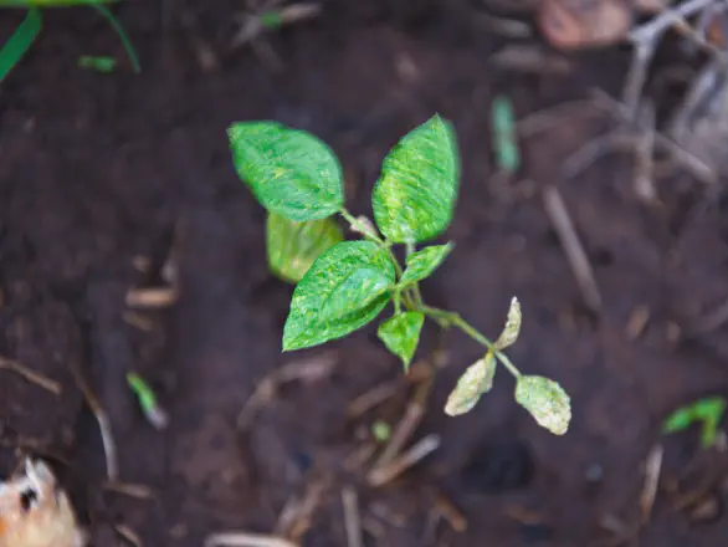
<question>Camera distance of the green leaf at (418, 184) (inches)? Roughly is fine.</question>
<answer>Estimated at 12 in.</answer>
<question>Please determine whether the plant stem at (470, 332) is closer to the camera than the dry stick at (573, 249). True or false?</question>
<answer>True</answer>
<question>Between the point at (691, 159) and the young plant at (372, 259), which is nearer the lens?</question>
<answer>The young plant at (372, 259) is the nearer one.</answer>
